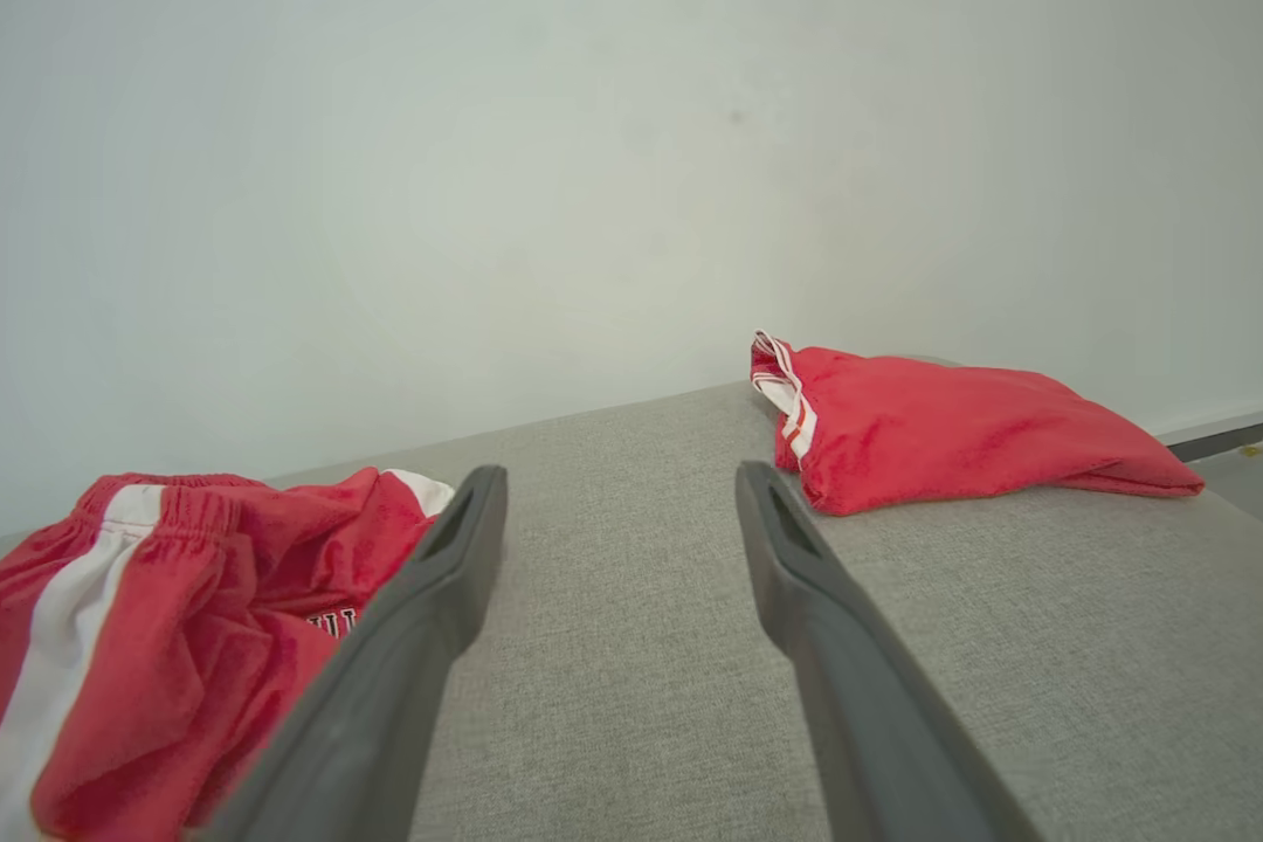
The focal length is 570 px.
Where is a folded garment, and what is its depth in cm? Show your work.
Position in the image: (943, 427)
Edges: (778, 420), (1203, 485)
Span in pixels = sqrt((1203 - 778)^2 + (485 - 420)^2) = 430 px
Physical span: about 21.4 cm
Distance = focal length * physical span / span in pixels = 570 * 21.4 / 430 = 28.4 cm
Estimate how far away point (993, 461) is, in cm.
29.6
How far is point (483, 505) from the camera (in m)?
0.10
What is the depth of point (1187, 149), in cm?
60.0
